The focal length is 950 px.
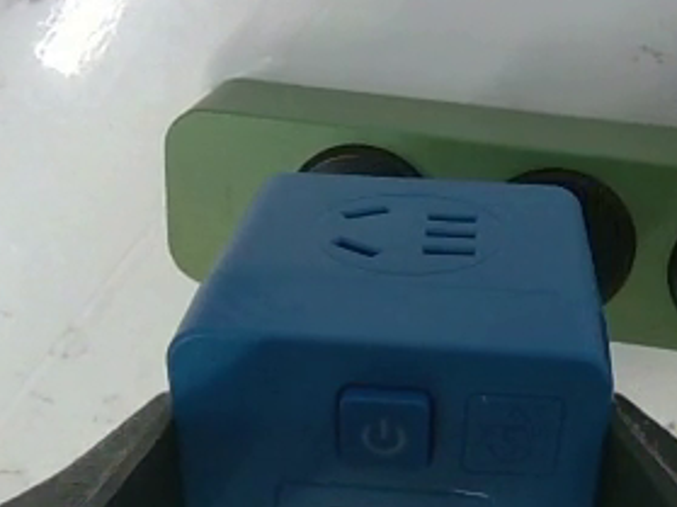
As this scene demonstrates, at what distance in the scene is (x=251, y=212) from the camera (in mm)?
159

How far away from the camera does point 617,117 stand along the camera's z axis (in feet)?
0.746

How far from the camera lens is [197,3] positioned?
0.241 meters

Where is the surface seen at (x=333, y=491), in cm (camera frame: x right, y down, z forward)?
(-0.1, 3.3, 13.2)

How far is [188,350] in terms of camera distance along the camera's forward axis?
0.128 meters

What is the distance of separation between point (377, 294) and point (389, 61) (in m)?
0.115

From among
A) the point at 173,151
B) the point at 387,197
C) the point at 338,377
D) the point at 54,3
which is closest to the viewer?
the point at 338,377

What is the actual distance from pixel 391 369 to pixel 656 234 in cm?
10.7

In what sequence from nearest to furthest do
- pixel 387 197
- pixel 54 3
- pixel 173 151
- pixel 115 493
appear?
1. pixel 115 493
2. pixel 387 197
3. pixel 173 151
4. pixel 54 3

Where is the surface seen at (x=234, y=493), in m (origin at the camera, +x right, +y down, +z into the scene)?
(-0.015, 0.034, 0.135)

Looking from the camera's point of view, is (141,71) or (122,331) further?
(122,331)

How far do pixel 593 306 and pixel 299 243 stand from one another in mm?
45

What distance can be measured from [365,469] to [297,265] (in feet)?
0.104

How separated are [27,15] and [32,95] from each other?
0.021 m

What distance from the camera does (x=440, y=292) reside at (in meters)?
0.134

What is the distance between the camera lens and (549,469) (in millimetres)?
126

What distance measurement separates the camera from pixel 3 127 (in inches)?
10.57

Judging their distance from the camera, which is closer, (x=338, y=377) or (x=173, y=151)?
(x=338, y=377)

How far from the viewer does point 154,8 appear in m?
0.245

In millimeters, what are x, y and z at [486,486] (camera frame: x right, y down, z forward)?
(20, 32, 129)

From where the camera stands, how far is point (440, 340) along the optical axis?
0.124m

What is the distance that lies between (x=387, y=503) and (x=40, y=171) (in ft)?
0.576

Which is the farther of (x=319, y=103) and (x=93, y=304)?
(x=93, y=304)
